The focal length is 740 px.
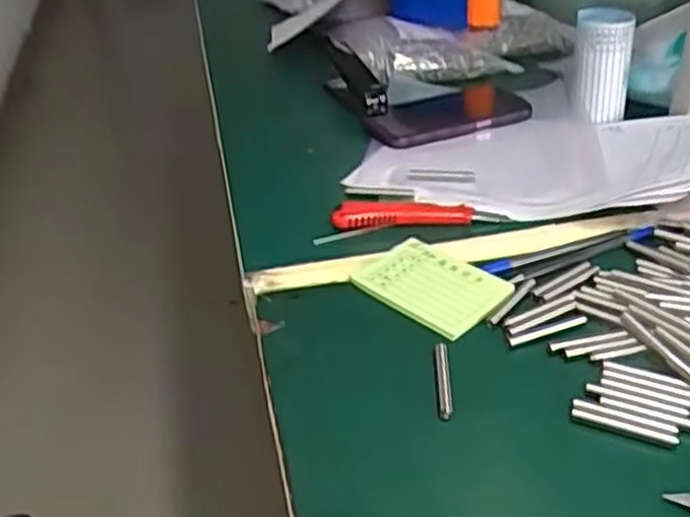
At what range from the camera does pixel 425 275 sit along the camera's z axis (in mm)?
533

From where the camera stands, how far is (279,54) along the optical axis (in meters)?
0.903

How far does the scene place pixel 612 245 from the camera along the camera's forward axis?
550 mm

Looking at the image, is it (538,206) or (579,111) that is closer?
(538,206)

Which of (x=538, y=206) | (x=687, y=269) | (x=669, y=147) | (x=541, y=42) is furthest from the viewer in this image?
(x=541, y=42)

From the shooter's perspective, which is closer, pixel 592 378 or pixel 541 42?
pixel 592 378

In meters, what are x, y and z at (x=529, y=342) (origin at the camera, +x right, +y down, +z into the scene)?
(0.120, 0.054, 0.463)

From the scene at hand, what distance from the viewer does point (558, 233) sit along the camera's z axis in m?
0.585

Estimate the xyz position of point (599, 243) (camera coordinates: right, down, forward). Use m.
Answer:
(0.196, -0.012, 0.549)

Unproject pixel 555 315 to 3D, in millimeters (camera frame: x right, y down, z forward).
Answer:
(142, 38, 483)

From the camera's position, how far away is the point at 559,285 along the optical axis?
506mm

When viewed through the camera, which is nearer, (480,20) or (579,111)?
(579,111)

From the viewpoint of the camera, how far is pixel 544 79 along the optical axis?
0.876 metres

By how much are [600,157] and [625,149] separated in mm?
42

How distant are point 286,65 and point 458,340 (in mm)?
521

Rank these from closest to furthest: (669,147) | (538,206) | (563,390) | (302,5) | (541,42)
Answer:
1. (563,390)
2. (538,206)
3. (669,147)
4. (541,42)
5. (302,5)

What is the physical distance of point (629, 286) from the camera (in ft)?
1.613

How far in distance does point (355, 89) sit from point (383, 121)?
0.354 feet

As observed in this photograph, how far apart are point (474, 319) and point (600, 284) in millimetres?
95

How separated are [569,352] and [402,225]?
0.189 meters

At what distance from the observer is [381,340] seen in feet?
1.537

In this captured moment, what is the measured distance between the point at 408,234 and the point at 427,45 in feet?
1.317

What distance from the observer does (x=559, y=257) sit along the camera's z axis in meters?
0.538
